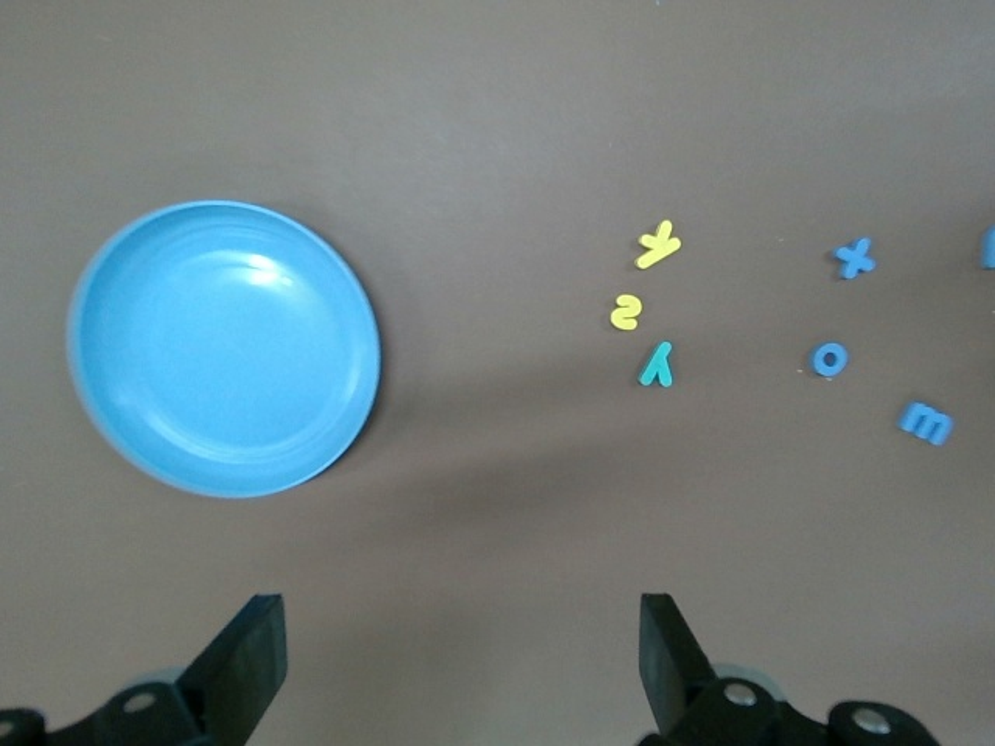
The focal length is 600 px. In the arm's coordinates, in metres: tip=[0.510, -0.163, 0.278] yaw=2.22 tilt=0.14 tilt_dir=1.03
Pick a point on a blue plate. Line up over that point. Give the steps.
Blue plate: at (226, 341)
Where the gripper would land: (467, 382)
Gap right in the picture ≈ -0.164 m
Gap up in the picture ≈ 0.035 m
Picture right, in the arm's axes = (cos(yaw), sin(yaw)) = (cos(2.22), sin(2.22)) = (-0.605, 0.797)
Picture up, in the arm's axes = (-sin(yaw), cos(yaw)) = (-0.797, -0.605)
Move = gap right * picture right + gap up * picture up = -0.164 * (-0.605, 0.797) + 0.035 * (-0.797, -0.605) = (0.071, -0.152) m
New position = tip + move = (0.510, -0.163) + (0.071, -0.152) = (0.581, -0.315) m
Distance to move = sqrt(0.071^2 + (-0.152)^2) = 0.168 m
Lined up to begin with (within 0.02 m)? 0.168 >= 0.02, so no
